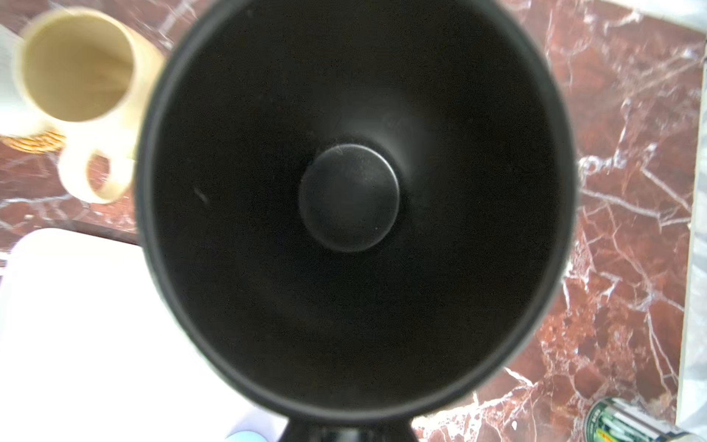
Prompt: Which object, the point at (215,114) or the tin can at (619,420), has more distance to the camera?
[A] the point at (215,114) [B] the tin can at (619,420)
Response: B

